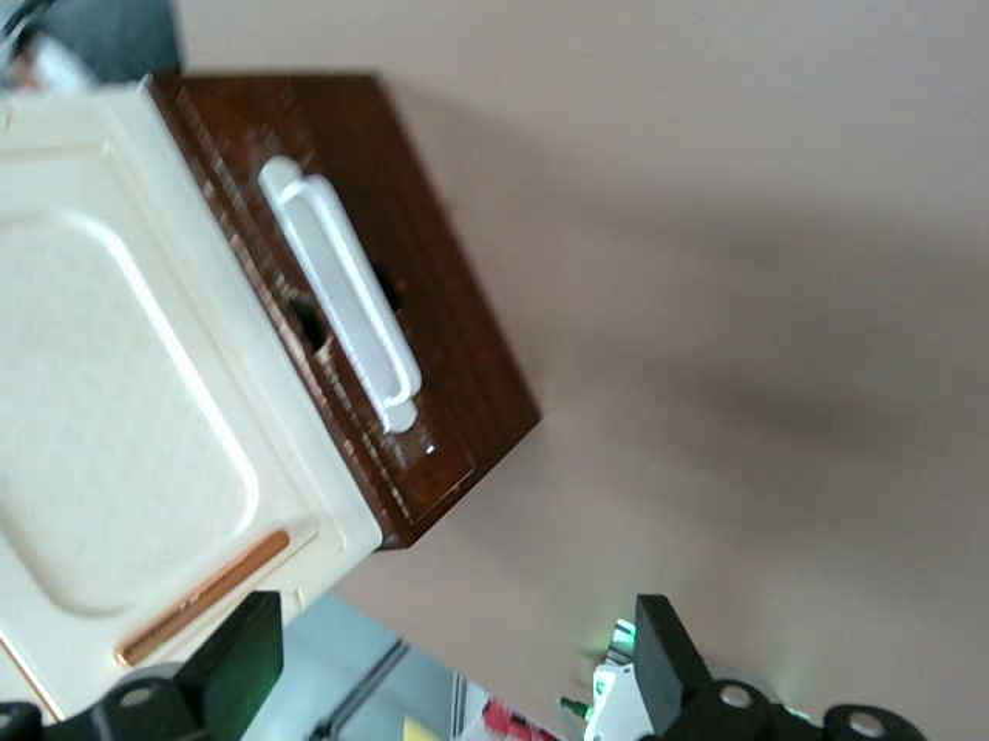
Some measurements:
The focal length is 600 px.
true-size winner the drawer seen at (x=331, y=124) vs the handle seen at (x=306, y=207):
the drawer
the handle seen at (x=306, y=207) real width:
43 mm
